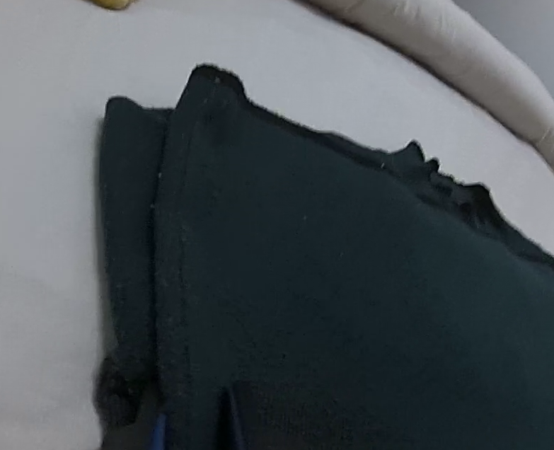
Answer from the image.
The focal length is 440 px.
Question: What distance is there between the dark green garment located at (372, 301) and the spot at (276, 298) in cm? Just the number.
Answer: 5

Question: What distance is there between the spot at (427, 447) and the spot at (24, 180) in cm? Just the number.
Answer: 19

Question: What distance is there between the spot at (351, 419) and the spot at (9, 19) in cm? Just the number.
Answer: 31

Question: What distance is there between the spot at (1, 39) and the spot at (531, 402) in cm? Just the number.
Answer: 37

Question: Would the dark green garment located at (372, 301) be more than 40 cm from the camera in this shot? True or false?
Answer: False.

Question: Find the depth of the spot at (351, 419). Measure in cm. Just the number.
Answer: 14

